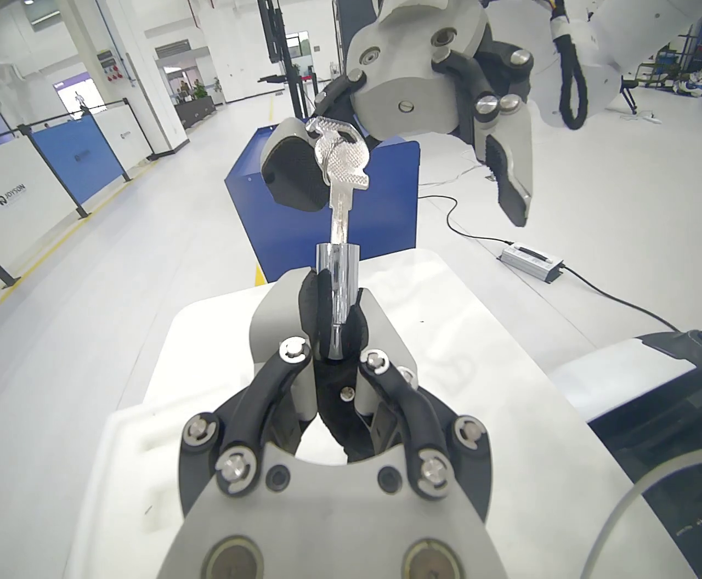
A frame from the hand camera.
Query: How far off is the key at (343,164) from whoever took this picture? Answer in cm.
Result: Maybe 13cm.
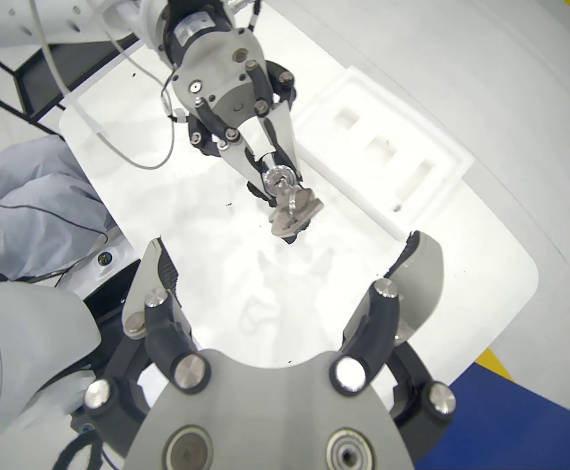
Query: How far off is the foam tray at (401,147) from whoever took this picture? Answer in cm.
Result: Maybe 40cm.
